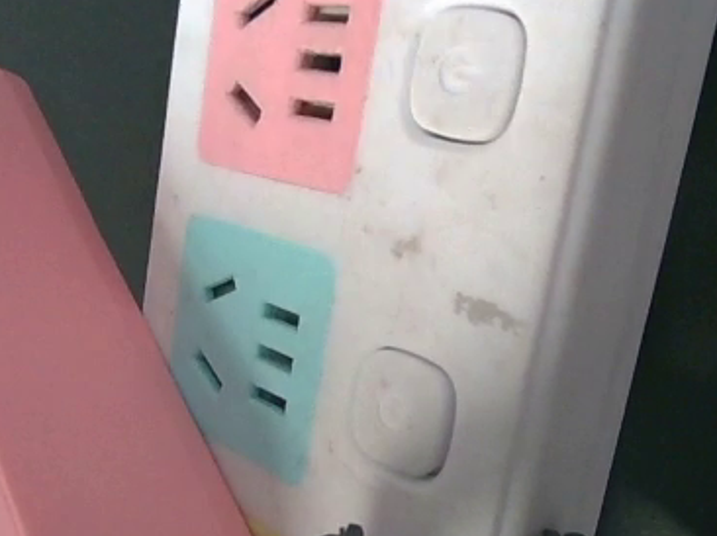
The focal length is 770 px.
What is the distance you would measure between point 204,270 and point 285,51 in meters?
0.04

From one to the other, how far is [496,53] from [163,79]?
0.11 meters

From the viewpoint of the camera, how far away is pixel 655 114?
0.09 metres

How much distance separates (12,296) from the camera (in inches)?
4.75

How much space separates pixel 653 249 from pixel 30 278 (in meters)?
0.09

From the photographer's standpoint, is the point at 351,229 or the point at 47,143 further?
the point at 47,143

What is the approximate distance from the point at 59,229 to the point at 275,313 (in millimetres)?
47

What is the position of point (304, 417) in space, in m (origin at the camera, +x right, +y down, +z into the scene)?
(-0.007, 0.021, 0.107)

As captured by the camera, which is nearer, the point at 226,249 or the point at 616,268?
the point at 616,268

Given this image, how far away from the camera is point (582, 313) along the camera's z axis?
8.5cm

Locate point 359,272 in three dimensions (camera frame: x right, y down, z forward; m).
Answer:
(0.000, 0.001, 0.101)

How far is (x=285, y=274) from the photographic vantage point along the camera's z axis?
110 millimetres

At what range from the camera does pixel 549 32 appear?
8.3 centimetres

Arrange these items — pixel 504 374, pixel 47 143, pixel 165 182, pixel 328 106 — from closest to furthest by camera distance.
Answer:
pixel 504 374
pixel 328 106
pixel 165 182
pixel 47 143

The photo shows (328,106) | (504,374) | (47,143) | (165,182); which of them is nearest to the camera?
(504,374)

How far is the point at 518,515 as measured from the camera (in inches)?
3.43

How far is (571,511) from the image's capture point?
96 millimetres

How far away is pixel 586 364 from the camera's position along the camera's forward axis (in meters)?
0.09

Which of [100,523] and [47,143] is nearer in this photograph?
[100,523]

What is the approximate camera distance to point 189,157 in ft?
0.41

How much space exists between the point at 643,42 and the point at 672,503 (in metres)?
0.06

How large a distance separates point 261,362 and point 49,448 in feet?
0.10

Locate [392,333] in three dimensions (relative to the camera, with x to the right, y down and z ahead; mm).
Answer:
(4, 8, 97)
